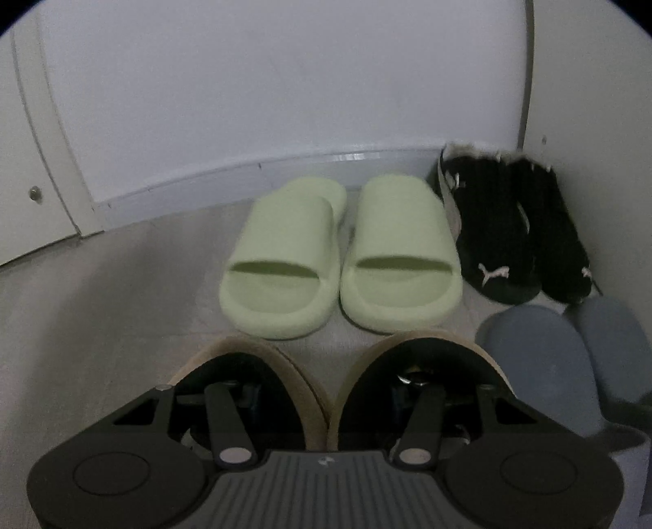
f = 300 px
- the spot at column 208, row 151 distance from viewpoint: 38.3 cm.
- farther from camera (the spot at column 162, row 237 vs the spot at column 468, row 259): The spot at column 162, row 237.
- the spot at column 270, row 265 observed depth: 27.5 cm.
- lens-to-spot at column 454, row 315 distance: 26.2 cm.
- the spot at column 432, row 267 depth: 25.7 cm.
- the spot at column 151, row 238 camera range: 39.7 cm.
